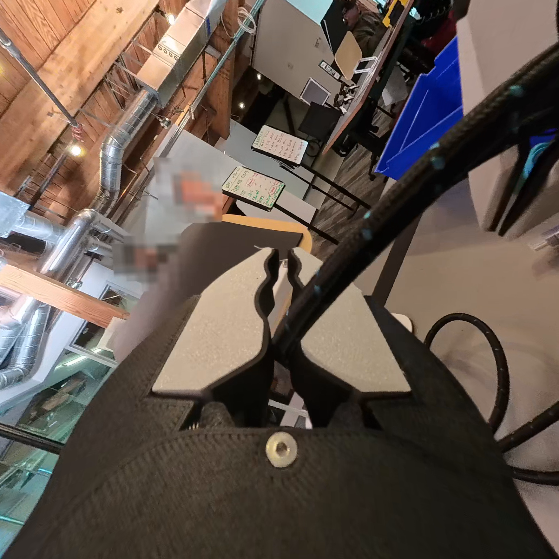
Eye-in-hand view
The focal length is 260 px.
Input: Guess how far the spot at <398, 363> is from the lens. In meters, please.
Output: 0.070 meters
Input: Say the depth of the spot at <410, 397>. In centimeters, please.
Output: 6.2 centimeters
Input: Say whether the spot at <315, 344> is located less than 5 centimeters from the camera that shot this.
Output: no
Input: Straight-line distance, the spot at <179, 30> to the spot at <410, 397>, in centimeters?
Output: 427.7 centimeters
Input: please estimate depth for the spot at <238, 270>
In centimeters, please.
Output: 10.8 centimeters
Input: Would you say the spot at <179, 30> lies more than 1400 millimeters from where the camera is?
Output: yes
